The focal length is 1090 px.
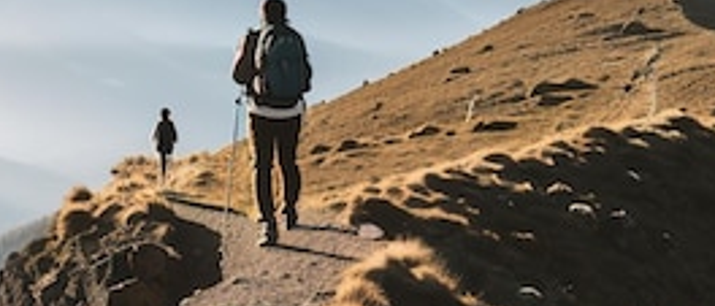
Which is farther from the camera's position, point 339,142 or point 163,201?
point 339,142

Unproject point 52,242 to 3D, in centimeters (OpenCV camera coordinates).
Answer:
(-657, 192, 2526)

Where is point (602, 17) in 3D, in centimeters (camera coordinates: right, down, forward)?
(1533, -848, 6687)

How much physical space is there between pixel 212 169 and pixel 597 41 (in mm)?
29556

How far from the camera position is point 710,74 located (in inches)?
1766

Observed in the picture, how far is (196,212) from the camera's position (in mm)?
22920

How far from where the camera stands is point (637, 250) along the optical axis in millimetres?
19116

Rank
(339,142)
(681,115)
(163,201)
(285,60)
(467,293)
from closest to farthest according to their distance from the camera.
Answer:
(467,293) → (285,60) → (163,201) → (681,115) → (339,142)

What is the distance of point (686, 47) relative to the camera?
173ft

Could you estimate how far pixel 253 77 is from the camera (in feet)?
58.0

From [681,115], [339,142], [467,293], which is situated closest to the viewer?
[467,293]

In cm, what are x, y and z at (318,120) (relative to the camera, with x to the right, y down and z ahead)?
(-195, -169, 5704)

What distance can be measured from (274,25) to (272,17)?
199 millimetres

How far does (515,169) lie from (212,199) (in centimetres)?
796

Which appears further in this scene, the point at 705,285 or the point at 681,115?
the point at 681,115

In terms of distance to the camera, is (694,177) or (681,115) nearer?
(694,177)

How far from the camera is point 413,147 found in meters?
34.8

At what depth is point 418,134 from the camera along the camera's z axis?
38.3 m

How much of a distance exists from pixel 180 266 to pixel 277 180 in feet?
28.9

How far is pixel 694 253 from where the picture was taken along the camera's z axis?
19.9 m

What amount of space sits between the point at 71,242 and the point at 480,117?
20548 millimetres

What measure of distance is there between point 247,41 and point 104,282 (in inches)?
191

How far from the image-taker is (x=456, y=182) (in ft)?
68.5
